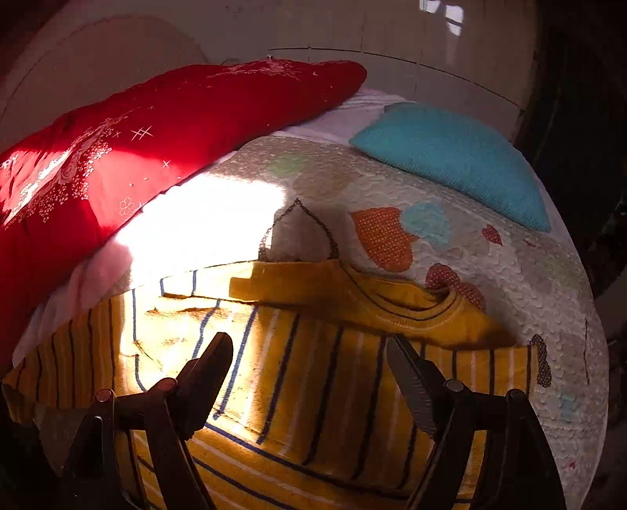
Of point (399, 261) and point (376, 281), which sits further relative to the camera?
point (399, 261)

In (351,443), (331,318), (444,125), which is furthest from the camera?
(444,125)

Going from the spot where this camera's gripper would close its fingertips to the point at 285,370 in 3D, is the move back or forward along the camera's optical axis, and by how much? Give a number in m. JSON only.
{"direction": "forward", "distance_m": 0.069}

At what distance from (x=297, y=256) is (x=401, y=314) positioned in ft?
0.47

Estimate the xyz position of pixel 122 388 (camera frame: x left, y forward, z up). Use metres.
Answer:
(0.191, 0.168, -0.121)

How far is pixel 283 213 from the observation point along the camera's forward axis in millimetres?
338

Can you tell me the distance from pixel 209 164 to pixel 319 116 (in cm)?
43.6

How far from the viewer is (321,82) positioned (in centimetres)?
55.8

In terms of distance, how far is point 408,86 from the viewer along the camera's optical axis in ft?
4.21

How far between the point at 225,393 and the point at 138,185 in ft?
1.12

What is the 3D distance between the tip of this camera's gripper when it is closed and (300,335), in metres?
0.09

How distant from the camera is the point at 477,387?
17.4 cm

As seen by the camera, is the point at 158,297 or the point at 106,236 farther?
the point at 106,236

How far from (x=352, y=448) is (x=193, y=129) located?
49.3cm

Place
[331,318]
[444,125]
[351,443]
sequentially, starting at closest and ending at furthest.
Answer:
[351,443]
[331,318]
[444,125]

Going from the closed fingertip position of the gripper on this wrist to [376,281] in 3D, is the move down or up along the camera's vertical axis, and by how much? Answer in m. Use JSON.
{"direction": "up", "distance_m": 0.025}

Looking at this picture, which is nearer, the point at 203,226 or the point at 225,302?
the point at 225,302

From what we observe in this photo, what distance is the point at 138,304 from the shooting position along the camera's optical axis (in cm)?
23.2

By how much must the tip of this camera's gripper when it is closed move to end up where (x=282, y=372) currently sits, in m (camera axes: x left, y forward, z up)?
(0.025, 0.067, -0.053)

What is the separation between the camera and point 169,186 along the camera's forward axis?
37.7cm

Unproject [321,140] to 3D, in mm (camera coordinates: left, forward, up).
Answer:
(-28, 482, 290)

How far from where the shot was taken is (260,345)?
0.688ft

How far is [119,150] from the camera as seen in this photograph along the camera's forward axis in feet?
0.82

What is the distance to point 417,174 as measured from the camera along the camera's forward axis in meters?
0.39

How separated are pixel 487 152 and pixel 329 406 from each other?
0.46 metres

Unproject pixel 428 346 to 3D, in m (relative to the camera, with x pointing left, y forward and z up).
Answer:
(-0.120, 0.212, -0.077)

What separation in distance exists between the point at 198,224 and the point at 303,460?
322 millimetres
